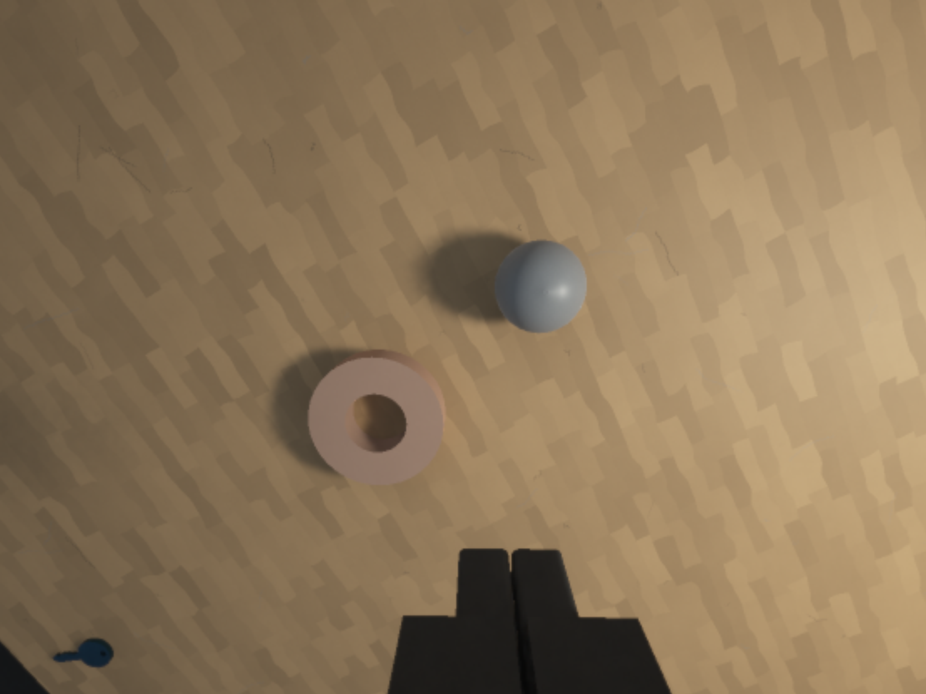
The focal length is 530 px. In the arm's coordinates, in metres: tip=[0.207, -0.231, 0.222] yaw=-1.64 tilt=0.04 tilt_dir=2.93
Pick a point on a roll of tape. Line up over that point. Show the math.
Roll of tape: at (361, 447)
Going straight down, the gripper lands at: (493, 406)
Offset right in the picture: about -0.069 m
Offset up in the picture: about -0.017 m
Picture right, in the arm's axes = (cos(yaw), sin(yaw)) = (cos(-1.64), sin(-1.64)) = (-0.069, -0.998)
Picture up, in the arm's axes = (-sin(yaw), cos(yaw)) = (0.998, -0.069)
Move = offset right * picture right + offset up * picture up = -0.069 * (-0.069, -0.998) + (-0.017) * (0.998, -0.069) = (-0.012, 0.070) m
New position = tip + move = (0.207, -0.231) + (-0.012, 0.070) = (0.195, -0.161) m
Distance to move = sqrt((-0.012)^2 + 0.070^2) = 0.071 m
Lined up before the move (within 0.02 m)? 0.071 >= 0.02, so no
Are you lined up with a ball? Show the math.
Ball: at (540, 286)
Going straight down, the gripper lands at: (493, 406)
Offset right in the picture: about 0.018 m
Offset up in the picture: about 0.068 m
Picture right, in the arm's axes = (cos(yaw), sin(yaw)) = (cos(-1.64), sin(-1.64)) = (-0.069, -0.998)
Picture up, in the arm's axes = (-sin(yaw), cos(yaw)) = (0.998, -0.069)
Move = offset right * picture right + offset up * picture up = 0.018 * (-0.069, -0.998) + 0.068 * (0.998, -0.069) = (0.067, -0.023) m
New position = tip + move = (0.207, -0.231) + (0.067, -0.023) = (0.274, -0.254) m
Distance to move = sqrt(0.067^2 + (-0.023)^2) = 0.071 m
Lined up (within 0.02 m)? 0.071 >= 0.02, so no
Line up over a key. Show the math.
Key: at (89, 653)
Going straight down, the gripper lands at: (493, 406)
Offset right in the picture: about -0.257 m
Offset up in the picture: about -0.167 m
Picture right, in the arm's axes = (cos(yaw), sin(yaw)) = (cos(-1.64), sin(-1.64)) = (-0.069, -0.998)
Picture up, in the arm's axes = (-sin(yaw), cos(yaw)) = (0.998, -0.069)
Move = offset right * picture right + offset up * picture up = -0.257 * (-0.069, -0.998) + (-0.167) * (0.998, -0.069) = (-0.149, 0.268) m
New position = tip + move = (0.207, -0.231) + (-0.149, 0.268) = (0.058, 0.037) m
Distance to move = sqrt((-0.149)^2 + 0.268^2) = 0.307 m
Lined up before the move (within 0.02 m)? 0.307 >= 0.02, so no
